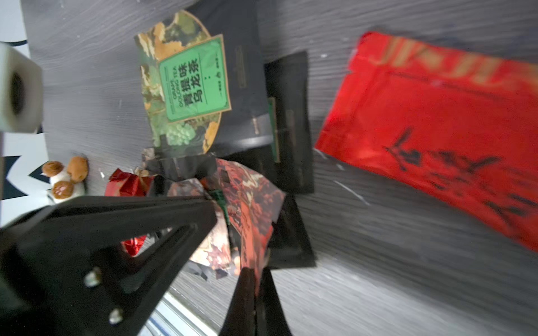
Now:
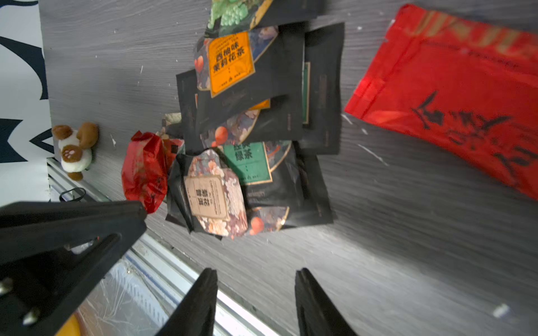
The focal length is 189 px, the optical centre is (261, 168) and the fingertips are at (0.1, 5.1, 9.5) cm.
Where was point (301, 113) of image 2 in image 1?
[271, 154]
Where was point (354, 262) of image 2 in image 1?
[343, 309]
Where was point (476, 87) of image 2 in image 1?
[455, 124]
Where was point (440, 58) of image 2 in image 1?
[411, 90]
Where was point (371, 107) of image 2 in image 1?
[342, 144]
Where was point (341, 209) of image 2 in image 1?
[323, 250]
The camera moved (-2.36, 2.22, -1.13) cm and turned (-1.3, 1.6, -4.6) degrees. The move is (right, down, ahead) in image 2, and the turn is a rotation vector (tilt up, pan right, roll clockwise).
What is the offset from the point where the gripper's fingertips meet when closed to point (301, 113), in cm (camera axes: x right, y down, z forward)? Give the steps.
In image 1: (271, 154)
Lens distortion: small
Without the rotation = (271, 154) rotated by (1.3, -1.6, 4.6) degrees = (267, 150)
Shift in y = 150 - 113 = 37 px
Pixels from centre = 150 - 168 = -18 px
Depth = (focal length * move down - pixels from centre * move ahead) / shift = (189 * 2.22 - (-18) * (-1.13)) / 37 = (419.58 - 20.34) / 37 = 399.24 / 37 = 10.8 cm
Right of the camera = (x - centre x) * depth / focal length = (301 - 261) * 10.8 / 189 = 2.3 cm
Down from the camera = (y - centre y) * depth / focal length = (113 - 168) * 10.8 / 189 = -3.1 cm
Offset = (right, down, depth) - fingertips = (2.3, -3.1, 10.8) - (0.1, 5.1, 9.5) = (2.2, -8.2, 1.3) cm
Between the fingers? no
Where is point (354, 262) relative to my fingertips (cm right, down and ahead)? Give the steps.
In image 1: (343, 309)
Lens distortion: small
Without the rotation = (343, 309) rotated by (1.3, -1.6, 4.6) degrees = (324, 307)
Shift in y = 307 - 262 = 45 px
Pixels from centre = 307 - 168 = 139 px
Depth = (focal length * move down - pixels from centre * move ahead) / shift = (189 * 2.22 - 139 * (-1.13)) / 45 = (419.58 - (-157.07)) / 45 = 576.65 / 45 = 12.8 cm
Right of the camera ~ 6.3 cm
Down from the camera ~ 6.0 cm
Offset = (right, down, depth) - fingertips = (6.3, 6.0, 12.8) - (0.1, 5.1, 9.5) = (6.2, 0.9, 3.3) cm
Between the fingers? no
